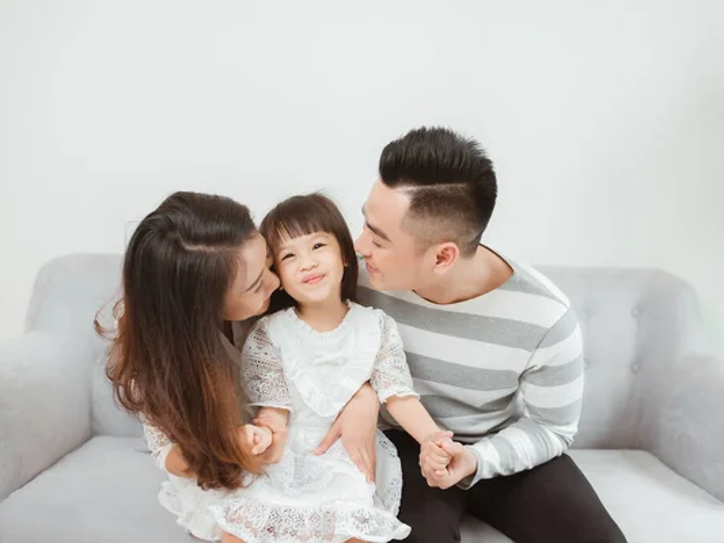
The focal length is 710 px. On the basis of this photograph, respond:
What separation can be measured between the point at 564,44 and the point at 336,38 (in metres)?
0.70

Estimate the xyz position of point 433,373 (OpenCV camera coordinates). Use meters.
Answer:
(0.17, 0.24, 1.68)

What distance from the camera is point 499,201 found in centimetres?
225

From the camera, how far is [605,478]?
1.77 m

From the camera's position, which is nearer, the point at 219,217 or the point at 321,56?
the point at 219,217

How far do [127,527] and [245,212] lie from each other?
689 millimetres

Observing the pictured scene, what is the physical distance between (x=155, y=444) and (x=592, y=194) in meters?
1.55

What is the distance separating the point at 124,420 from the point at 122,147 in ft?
2.75

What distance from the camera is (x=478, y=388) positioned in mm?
1657

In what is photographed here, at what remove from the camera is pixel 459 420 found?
5.57 feet

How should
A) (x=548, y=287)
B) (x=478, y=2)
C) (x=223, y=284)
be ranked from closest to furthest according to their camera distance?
(x=223, y=284) → (x=548, y=287) → (x=478, y=2)

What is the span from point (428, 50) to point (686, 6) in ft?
2.67

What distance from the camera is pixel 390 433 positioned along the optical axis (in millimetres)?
1730

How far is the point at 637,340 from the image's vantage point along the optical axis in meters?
2.04

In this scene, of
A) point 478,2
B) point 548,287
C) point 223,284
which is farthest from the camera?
point 478,2

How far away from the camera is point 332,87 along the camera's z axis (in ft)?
7.15

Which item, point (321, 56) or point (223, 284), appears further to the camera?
point (321, 56)

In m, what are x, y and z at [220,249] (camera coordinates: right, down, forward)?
(-0.27, -0.04, 1.34)

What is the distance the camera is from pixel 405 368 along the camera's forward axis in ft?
5.18

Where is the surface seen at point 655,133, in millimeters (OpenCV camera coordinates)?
(929, -437, 2260)

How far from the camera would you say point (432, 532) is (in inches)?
56.0

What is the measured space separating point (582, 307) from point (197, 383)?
1184 millimetres

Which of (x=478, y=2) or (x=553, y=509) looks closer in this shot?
(x=553, y=509)
